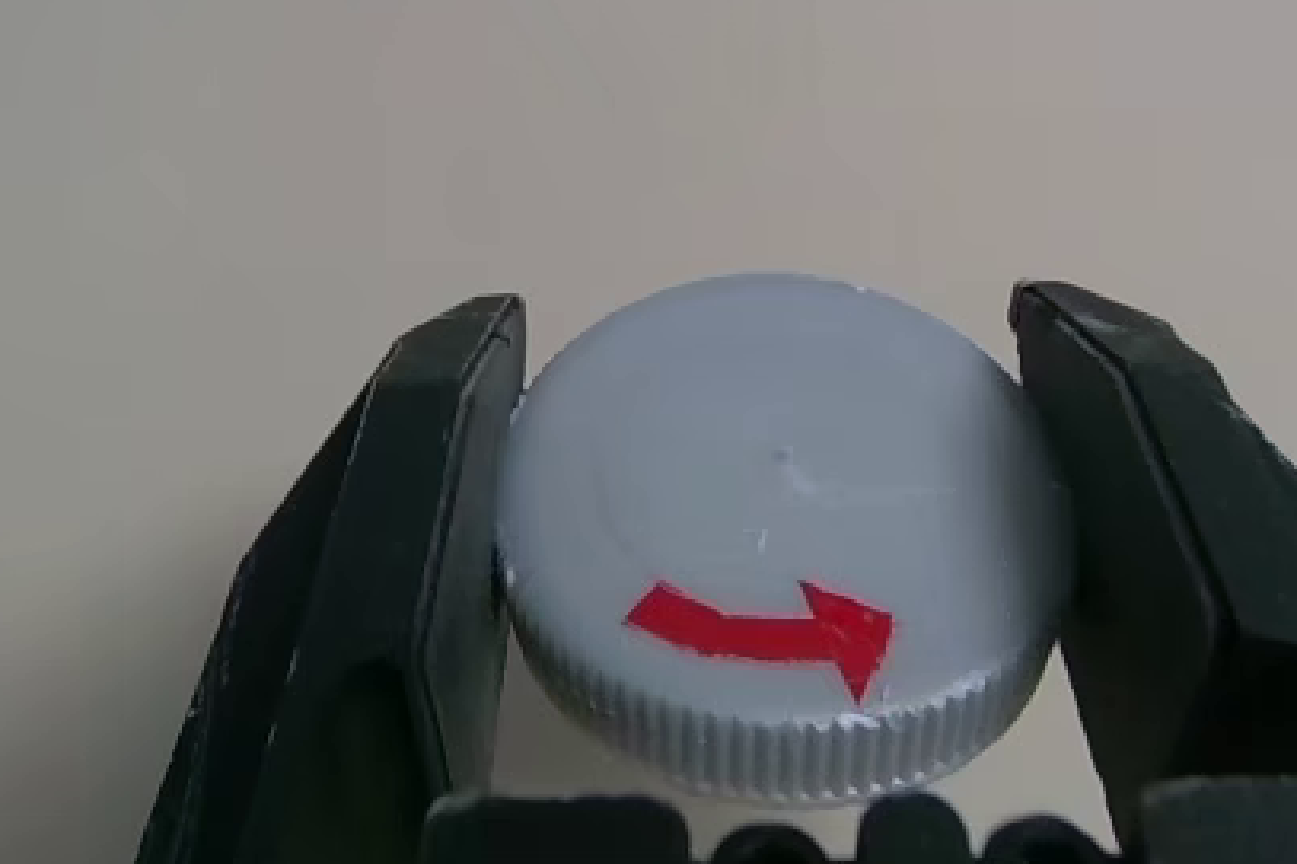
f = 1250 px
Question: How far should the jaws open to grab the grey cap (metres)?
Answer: 0.048 m

